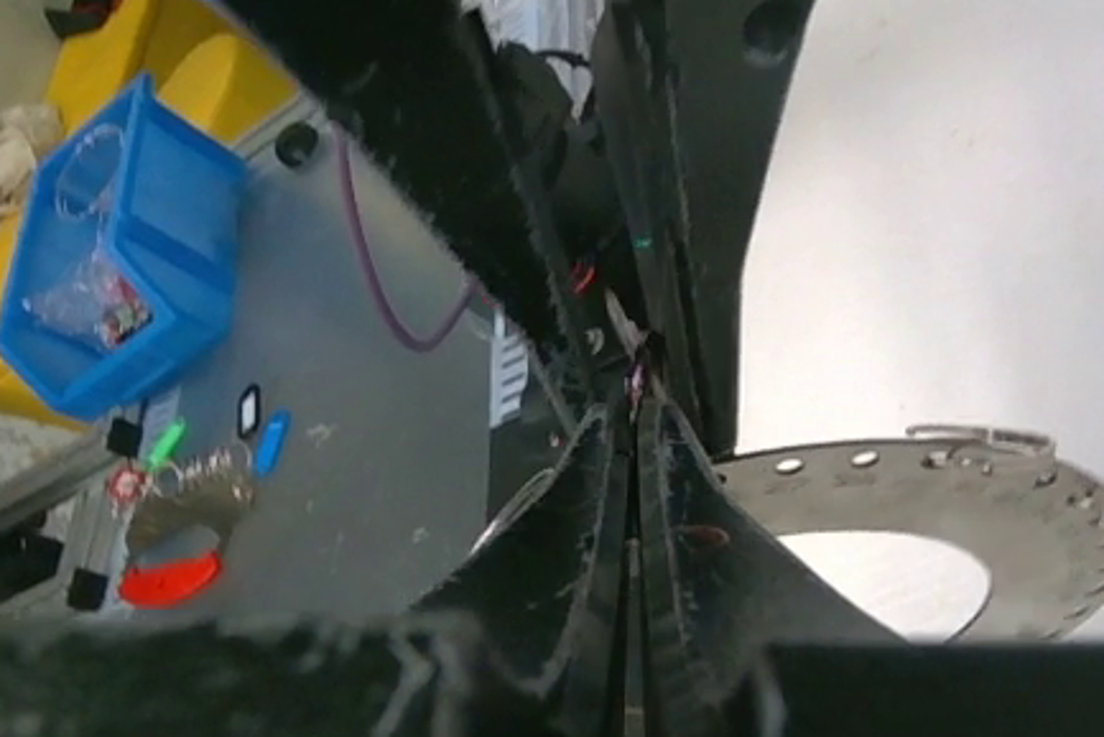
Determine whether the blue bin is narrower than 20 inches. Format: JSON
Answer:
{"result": true}
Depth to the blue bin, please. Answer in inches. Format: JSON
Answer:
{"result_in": 33.1}
